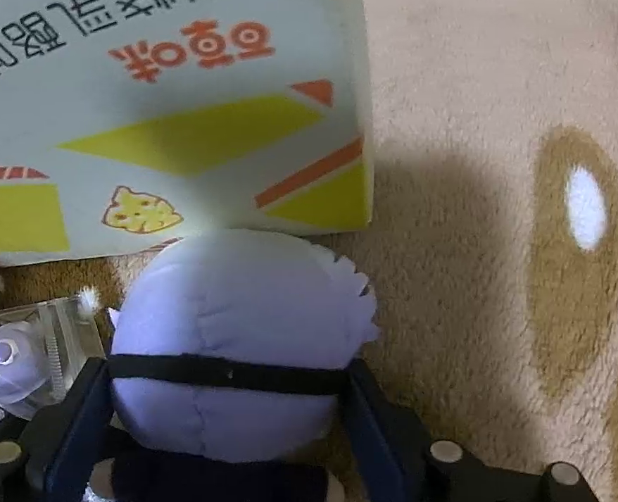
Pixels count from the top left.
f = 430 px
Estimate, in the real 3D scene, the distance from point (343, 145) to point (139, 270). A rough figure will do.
They're about 0.09 m apart.

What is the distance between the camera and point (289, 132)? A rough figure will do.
I'd estimate 0.08 m.

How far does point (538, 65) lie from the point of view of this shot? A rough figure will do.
It's about 0.15 m away.

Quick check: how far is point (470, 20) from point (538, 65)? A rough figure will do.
Around 0.04 m, point to point.

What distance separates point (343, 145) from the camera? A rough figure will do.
I'd say 0.09 m.

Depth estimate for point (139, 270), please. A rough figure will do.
Somewhere near 0.14 m.

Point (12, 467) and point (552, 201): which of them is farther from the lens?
I'd go with point (552, 201).

